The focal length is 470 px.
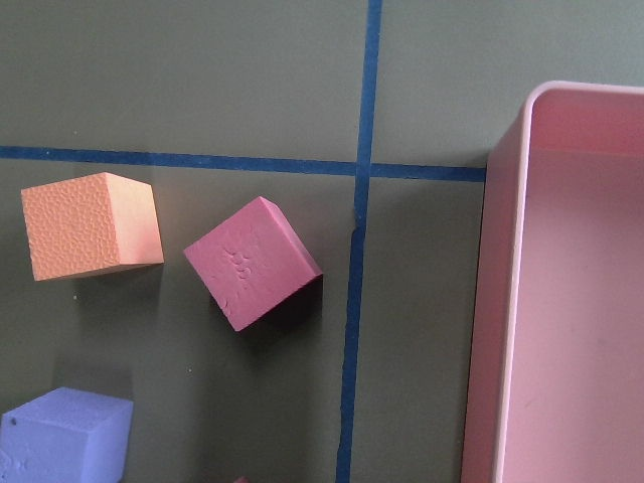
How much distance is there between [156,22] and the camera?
35.6 centimetres

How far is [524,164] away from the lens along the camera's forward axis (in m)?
0.232

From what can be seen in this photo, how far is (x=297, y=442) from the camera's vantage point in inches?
13.47

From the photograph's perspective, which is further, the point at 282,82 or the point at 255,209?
the point at 282,82

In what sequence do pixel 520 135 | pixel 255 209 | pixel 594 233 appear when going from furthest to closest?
pixel 594 233 > pixel 255 209 > pixel 520 135

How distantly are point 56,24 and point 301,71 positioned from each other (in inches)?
7.83

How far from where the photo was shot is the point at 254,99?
0.349 m

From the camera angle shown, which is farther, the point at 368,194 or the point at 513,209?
the point at 368,194

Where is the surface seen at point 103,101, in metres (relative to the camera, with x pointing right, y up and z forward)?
(-0.170, 0.107, 0.360)

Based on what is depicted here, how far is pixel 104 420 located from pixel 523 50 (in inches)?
15.35

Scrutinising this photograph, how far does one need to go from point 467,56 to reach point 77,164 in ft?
0.998

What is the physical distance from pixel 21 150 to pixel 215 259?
20.4cm

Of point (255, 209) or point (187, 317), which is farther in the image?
point (187, 317)

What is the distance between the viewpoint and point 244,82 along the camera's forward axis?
34.9 centimetres

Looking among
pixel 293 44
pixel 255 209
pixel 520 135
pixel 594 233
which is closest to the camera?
pixel 520 135

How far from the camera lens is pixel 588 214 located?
0.323 metres

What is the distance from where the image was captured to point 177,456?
350 mm

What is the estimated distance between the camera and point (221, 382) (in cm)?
34.8

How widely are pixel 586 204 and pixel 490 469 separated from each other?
0.192 metres

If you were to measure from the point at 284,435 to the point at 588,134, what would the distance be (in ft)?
0.956

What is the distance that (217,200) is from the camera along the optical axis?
35.0 centimetres

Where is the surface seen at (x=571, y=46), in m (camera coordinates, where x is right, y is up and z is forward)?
(0.175, 0.137, 0.328)

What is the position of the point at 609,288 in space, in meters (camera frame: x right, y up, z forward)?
(0.198, -0.033, 0.321)
